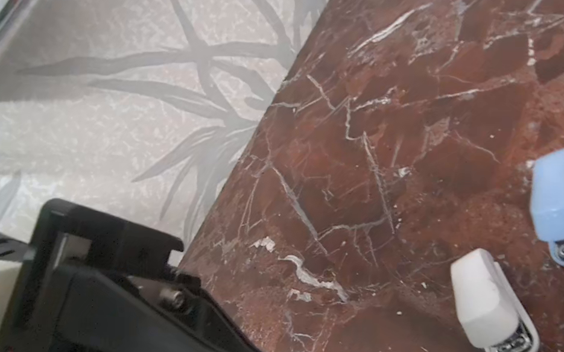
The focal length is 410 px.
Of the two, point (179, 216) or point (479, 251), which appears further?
point (179, 216)

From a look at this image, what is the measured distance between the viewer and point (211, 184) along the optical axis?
0.732 m

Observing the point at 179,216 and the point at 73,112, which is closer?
the point at 73,112

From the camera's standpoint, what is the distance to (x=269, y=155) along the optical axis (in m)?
0.594

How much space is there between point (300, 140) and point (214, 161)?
23.6cm

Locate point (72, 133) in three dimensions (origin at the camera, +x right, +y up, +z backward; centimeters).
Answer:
(-30.8, 5.3, -64.0)

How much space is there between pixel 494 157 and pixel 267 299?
246 millimetres

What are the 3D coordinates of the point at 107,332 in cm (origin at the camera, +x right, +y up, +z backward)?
(-5.4, -4.6, -12.5)

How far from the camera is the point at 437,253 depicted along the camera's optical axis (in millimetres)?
281

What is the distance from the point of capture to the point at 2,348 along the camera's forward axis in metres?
0.134

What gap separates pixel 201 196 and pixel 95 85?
8.74 inches

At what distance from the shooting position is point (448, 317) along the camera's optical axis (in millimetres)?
248

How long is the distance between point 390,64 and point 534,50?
0.172 metres

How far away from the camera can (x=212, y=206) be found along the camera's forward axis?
2.174ft

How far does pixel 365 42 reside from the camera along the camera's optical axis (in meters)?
0.545

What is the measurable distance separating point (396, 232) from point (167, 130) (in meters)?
0.479

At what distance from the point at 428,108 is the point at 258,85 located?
426mm

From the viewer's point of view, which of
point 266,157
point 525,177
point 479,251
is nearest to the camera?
point 479,251

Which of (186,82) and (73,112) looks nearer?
(73,112)

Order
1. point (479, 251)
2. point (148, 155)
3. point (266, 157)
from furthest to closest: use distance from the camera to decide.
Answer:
point (148, 155), point (266, 157), point (479, 251)

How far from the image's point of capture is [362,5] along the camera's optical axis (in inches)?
24.16

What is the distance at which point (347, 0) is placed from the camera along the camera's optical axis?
2.204 ft

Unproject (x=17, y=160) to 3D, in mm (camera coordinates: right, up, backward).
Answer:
(-373, 16, -613)
